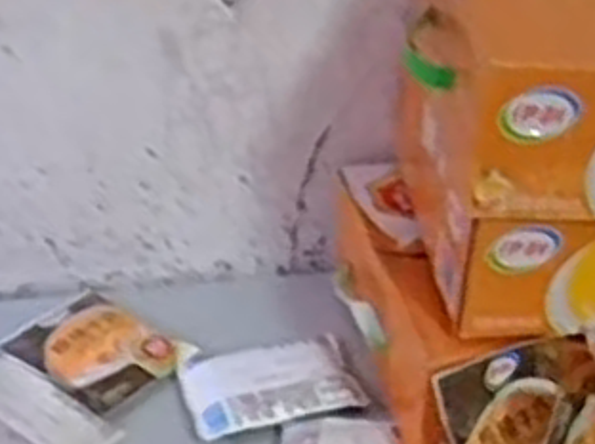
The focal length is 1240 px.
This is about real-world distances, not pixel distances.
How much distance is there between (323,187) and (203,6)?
199mm

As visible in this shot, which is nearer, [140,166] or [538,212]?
[538,212]

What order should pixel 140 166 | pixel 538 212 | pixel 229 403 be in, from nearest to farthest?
pixel 538 212
pixel 229 403
pixel 140 166

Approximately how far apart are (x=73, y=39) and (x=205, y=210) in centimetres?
19.1

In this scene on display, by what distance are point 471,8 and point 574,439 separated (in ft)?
0.95

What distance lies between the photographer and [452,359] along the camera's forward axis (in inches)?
32.28

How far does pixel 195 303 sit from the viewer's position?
112.8 cm

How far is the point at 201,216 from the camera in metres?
1.08

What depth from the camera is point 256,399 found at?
94.0 centimetres

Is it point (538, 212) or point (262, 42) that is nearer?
point (538, 212)

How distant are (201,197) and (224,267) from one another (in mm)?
75

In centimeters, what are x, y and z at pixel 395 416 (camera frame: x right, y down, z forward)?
(7.3, 14.6, 92.5)

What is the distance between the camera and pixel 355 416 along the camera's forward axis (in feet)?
3.08

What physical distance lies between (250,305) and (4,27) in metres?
0.33

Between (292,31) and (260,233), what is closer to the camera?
(292,31)

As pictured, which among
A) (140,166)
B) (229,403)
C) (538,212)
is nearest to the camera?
(538,212)

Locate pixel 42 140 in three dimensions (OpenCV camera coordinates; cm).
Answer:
(-20.5, -6.6, 102.9)

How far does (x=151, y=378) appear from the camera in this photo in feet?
3.21

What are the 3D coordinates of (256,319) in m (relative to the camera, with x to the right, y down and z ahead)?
(-0.037, 0.089, 1.137)

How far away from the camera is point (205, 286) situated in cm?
112.1

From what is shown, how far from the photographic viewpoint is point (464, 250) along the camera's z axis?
0.80 meters

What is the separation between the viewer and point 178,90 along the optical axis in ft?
3.33

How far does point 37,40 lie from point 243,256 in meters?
0.26
